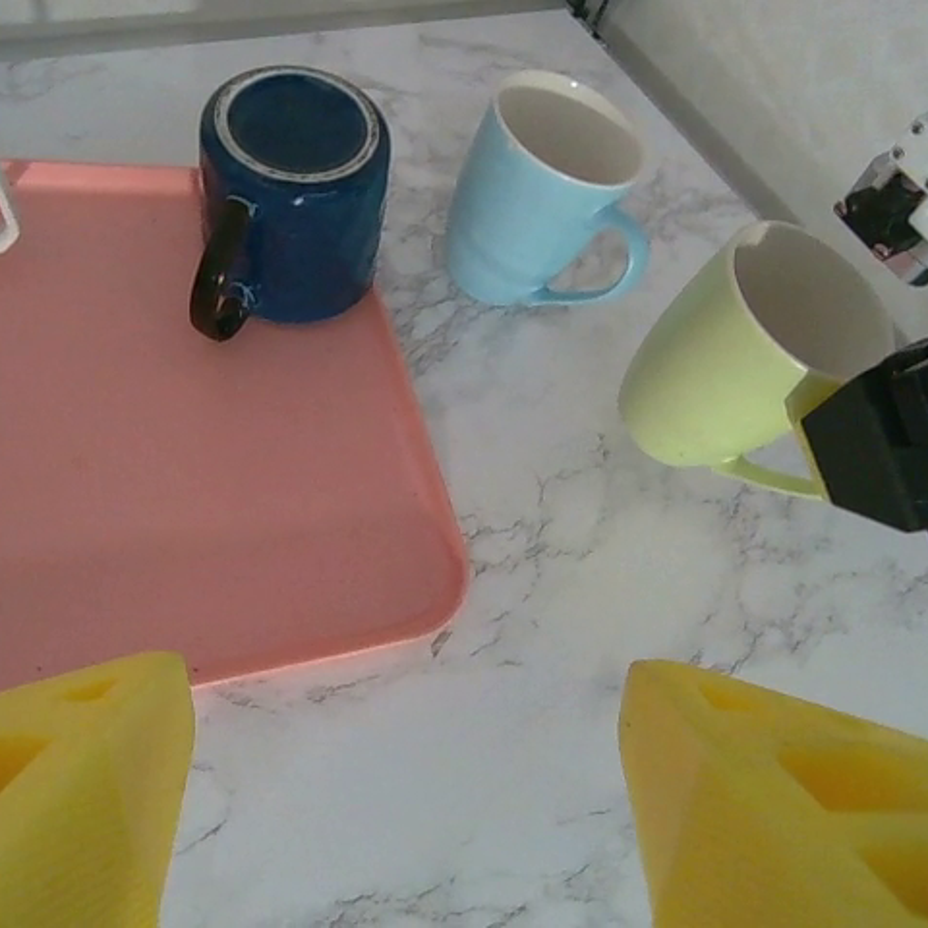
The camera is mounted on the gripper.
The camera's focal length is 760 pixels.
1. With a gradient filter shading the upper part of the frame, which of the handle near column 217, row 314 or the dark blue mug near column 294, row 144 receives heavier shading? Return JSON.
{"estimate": "the dark blue mug"}
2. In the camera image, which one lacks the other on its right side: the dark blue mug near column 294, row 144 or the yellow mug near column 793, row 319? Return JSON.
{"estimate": "the yellow mug"}
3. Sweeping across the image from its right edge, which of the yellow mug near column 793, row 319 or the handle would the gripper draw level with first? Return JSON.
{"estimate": "the yellow mug"}
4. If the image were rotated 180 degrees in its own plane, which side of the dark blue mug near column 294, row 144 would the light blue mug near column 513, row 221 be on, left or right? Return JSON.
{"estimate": "left"}
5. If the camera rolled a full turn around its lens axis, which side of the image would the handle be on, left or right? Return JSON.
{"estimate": "left"}
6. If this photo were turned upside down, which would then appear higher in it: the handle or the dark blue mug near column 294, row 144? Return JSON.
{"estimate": "the handle"}
